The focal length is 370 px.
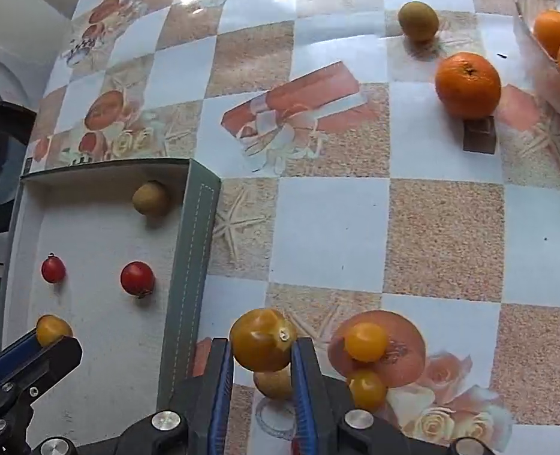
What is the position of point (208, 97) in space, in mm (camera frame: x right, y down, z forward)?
(-52, -97, 258)

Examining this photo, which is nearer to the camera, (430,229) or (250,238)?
(430,229)

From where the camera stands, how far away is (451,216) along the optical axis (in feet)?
0.60

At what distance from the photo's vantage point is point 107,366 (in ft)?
0.78

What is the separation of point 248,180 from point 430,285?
12.5 cm

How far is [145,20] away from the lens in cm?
31.4

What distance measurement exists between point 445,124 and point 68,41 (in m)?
0.44

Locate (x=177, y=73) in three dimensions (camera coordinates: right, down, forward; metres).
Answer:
(-0.082, -0.128, 0.276)

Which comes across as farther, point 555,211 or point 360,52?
point 360,52

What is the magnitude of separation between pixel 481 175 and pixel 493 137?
1.00 inches

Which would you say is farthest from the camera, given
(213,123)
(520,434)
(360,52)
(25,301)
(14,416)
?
(25,301)

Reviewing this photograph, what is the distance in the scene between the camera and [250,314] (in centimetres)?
12.3

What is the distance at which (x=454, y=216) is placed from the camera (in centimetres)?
18.1

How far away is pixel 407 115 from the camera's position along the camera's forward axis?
0.662ft

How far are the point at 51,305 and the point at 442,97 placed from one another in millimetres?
335

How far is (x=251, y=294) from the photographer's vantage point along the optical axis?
0.704 ft

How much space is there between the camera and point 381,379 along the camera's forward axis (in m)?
0.18
